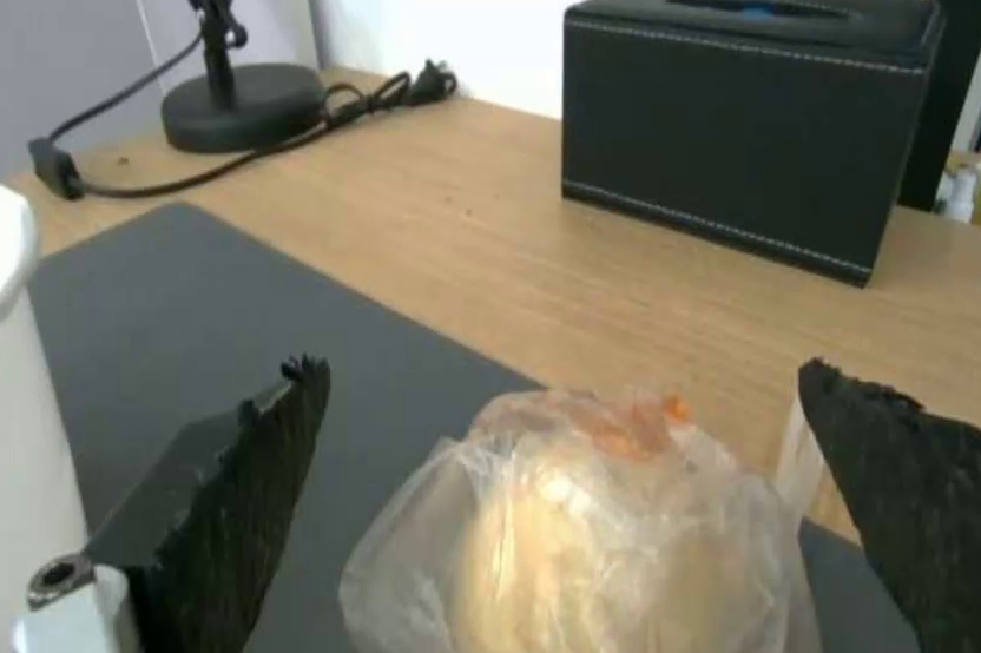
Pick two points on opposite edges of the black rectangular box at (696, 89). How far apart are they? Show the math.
Actual size ≈ 20.2 cm
Opposite edges: (563, 53), (911, 147)
Apparent size = sqrt((911 - 563)^2 + (147 - 53)^2) = 360 px
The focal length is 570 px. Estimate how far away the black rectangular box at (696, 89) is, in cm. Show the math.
Distance = focal length * actual size / apparent size = 570 * 20.2 / 360 = 32.0 cm
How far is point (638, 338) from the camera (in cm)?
27.9
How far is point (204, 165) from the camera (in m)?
0.463
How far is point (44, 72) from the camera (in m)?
0.754
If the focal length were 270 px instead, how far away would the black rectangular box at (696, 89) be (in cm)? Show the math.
Distance = focal length * actual size / apparent size = 270 * 20.2 / 360 = 15.2 cm
